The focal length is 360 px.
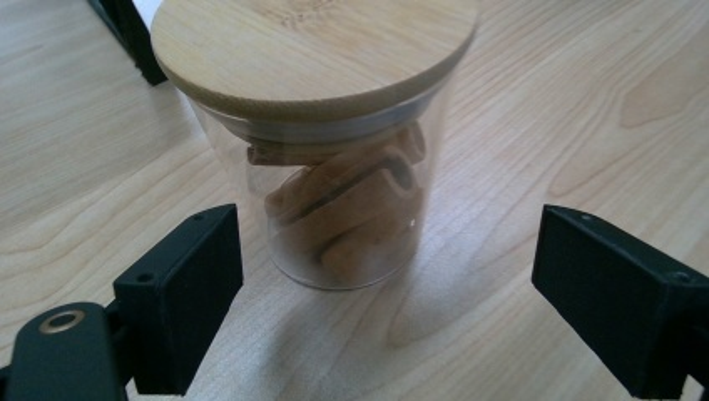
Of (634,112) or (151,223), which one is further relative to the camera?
(634,112)

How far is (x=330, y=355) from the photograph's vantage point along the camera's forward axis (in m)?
0.137

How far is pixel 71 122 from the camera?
21.9 centimetres

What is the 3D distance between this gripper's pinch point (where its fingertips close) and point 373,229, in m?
0.007

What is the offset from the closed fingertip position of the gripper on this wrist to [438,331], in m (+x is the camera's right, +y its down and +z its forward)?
(0.023, 0.043, 0.027)

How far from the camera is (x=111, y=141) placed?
0.209 metres

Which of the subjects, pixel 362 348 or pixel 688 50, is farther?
pixel 688 50

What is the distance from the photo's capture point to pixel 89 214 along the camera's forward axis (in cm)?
18.0

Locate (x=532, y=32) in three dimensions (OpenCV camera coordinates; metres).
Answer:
(0.122, -0.116, 0.248)

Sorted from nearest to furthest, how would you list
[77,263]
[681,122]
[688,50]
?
[77,263] → [681,122] → [688,50]

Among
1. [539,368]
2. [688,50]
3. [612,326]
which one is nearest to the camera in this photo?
[612,326]

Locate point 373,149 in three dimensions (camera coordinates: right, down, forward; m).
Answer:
(0.005, -0.013, 0.092)

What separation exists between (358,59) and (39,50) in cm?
30.1

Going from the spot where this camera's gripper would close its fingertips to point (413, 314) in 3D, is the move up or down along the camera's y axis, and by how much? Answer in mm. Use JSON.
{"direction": "down", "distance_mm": 38}

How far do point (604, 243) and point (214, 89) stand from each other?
0.294 feet

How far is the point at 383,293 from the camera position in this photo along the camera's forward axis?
0.150 meters

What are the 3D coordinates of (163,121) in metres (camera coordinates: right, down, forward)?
(-0.114, -0.048, 0.216)

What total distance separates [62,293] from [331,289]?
118mm

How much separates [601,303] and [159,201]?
0.186 m

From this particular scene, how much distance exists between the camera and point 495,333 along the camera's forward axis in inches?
5.46

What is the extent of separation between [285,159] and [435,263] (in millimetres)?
90

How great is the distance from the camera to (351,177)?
0.098m

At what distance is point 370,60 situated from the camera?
0.083 m

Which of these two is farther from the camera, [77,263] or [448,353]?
[77,263]

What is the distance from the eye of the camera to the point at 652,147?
0.611 ft

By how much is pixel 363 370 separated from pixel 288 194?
0.243ft

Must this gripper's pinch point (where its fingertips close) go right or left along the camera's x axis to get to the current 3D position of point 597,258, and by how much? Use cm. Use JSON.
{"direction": "right", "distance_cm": 4.2}
